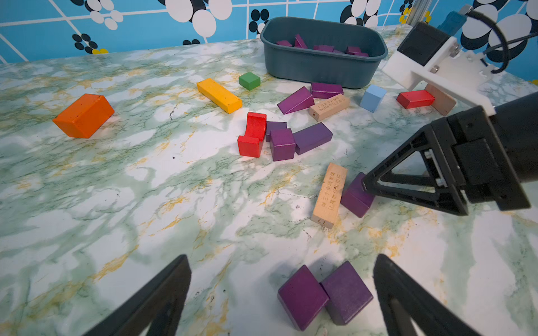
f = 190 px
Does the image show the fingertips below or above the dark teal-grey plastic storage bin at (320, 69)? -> below
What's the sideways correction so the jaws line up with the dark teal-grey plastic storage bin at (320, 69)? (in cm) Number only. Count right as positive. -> +8.0
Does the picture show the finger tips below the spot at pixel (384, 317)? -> no
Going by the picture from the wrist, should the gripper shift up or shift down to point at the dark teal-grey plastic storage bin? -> up
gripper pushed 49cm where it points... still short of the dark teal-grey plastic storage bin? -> no
